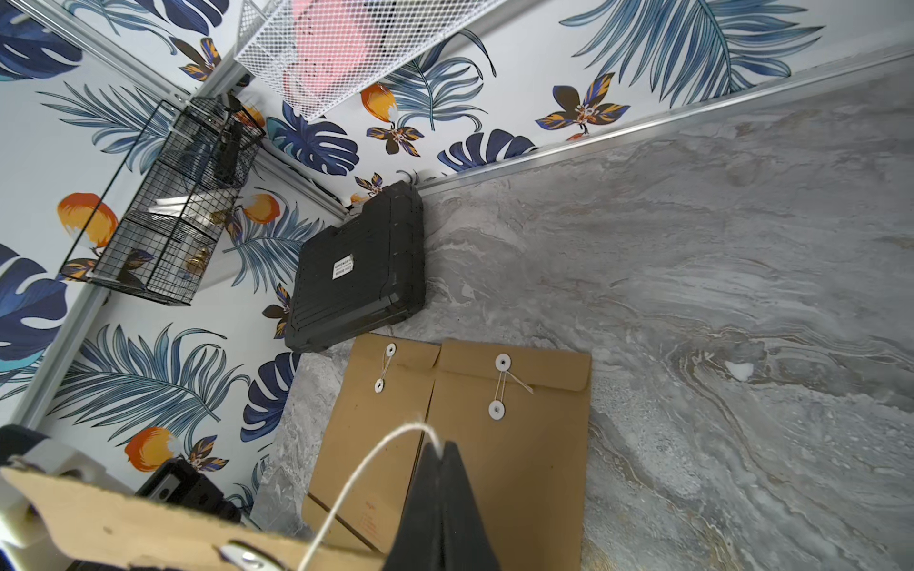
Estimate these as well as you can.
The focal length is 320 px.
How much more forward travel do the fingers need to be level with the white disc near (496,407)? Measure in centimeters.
~27.3 cm
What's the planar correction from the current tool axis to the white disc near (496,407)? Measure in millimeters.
74 mm to the right, 271 mm down
